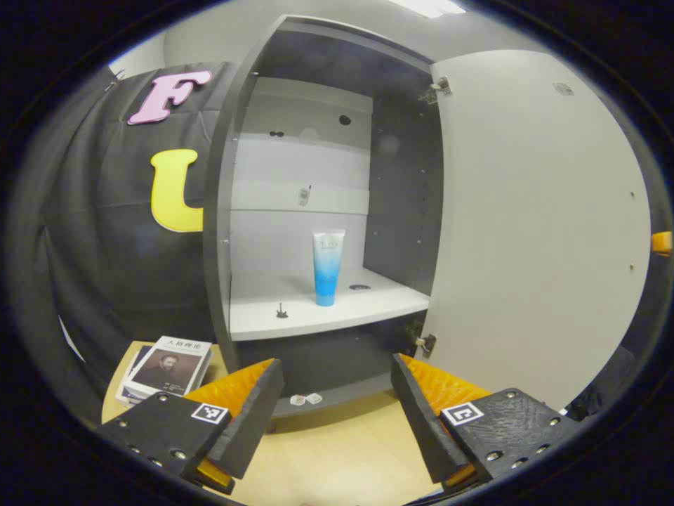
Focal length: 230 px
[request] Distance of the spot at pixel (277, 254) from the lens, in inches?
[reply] The depth is 22.0 in.
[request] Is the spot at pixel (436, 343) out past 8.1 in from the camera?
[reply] yes
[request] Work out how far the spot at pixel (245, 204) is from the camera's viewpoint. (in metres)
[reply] 0.497 m or so.
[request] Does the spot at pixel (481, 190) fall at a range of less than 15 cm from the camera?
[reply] no
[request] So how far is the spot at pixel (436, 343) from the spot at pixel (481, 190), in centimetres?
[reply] It's about 32.4 cm.
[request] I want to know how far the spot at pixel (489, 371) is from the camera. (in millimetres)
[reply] It's about 255 mm away.
